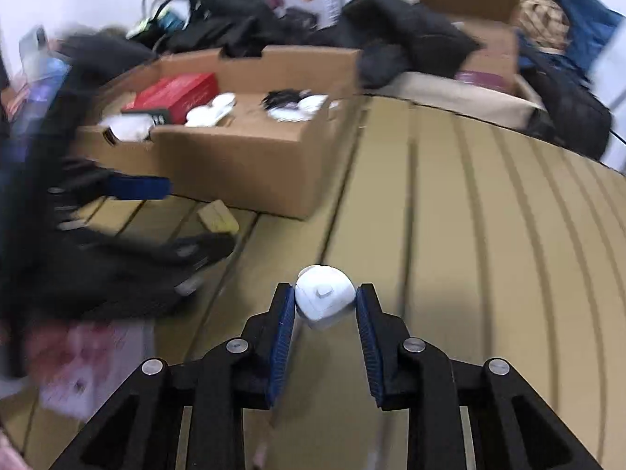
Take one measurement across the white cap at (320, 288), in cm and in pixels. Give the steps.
Physical size ≈ 2.5 cm
Edge pixels: (307, 266), (336, 315)
Apparent size = √((336 − 307)² + (315 − 266)²) = 57 px
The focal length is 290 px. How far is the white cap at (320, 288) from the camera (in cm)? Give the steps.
Distance from the camera = focal length × physical size ÷ apparent size = 290 × 2.5 ÷ 57 = 12.7 cm
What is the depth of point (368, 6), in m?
0.319
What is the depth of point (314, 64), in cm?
31.0
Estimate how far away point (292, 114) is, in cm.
30.6
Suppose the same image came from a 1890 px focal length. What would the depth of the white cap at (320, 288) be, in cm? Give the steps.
Distance from the camera = focal length × physical size ÷ apparent size = 1890 × 2.5 ÷ 57 = 82.9 cm
